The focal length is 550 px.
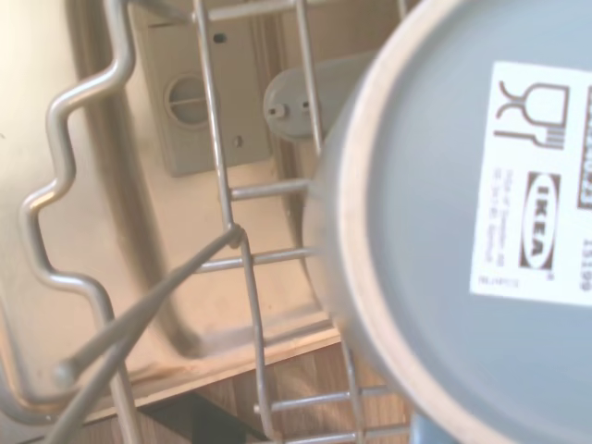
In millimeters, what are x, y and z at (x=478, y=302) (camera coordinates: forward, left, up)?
(81, -26, -11)

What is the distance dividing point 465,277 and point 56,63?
13.39 inches

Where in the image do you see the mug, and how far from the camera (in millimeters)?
(462,231), 82 millimeters

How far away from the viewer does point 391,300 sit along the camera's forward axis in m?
0.079

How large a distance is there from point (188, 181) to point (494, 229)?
0.344 metres

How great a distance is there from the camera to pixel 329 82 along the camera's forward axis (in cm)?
21.7

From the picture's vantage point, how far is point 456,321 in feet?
0.265

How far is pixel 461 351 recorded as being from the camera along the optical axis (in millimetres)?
80

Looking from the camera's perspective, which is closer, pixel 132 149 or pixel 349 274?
pixel 349 274

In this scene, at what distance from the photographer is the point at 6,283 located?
14.36 inches

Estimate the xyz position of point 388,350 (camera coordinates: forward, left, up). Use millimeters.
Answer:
(78, -12, -17)

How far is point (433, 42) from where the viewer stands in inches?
3.12

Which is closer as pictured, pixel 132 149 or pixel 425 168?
pixel 425 168

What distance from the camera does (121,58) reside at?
13.0 cm

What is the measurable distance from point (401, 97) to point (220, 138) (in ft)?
0.353

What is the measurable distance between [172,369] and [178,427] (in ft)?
1.522

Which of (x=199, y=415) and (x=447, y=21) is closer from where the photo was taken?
(x=447, y=21)

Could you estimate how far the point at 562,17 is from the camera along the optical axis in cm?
8.2
